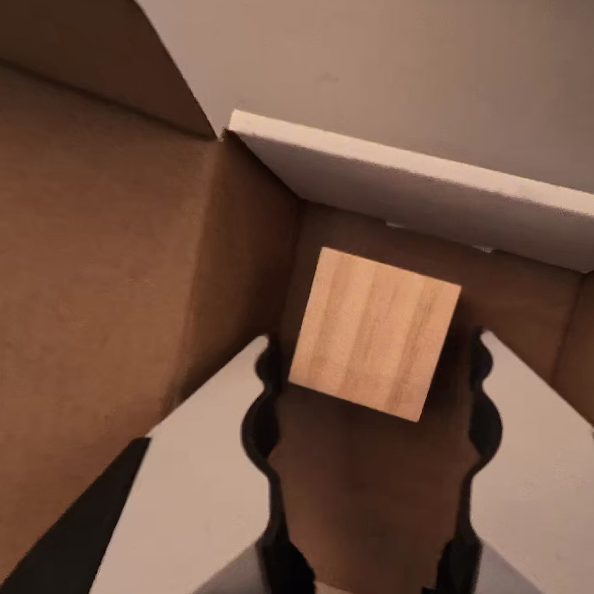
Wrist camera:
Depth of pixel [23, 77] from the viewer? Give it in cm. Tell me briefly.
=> From the viewpoint of this photo, pixel [23, 77] is 11.3 cm away.
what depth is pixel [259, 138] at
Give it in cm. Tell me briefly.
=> From where the picture was taken, pixel [259, 138] is about 11.8 cm away.
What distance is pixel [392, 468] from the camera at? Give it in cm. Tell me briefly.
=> Relative to the camera, pixel [392, 468] sits at a depth of 15.5 cm.
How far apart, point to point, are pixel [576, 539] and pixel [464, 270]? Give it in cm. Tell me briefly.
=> A straight line from pixel [576, 539] to pixel [464, 270] would be 10.4 cm long.
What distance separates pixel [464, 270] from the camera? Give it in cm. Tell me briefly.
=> Pixel [464, 270] is at a depth of 15.0 cm.
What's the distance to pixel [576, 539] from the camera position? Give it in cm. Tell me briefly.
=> The depth of pixel [576, 539] is 5.8 cm.
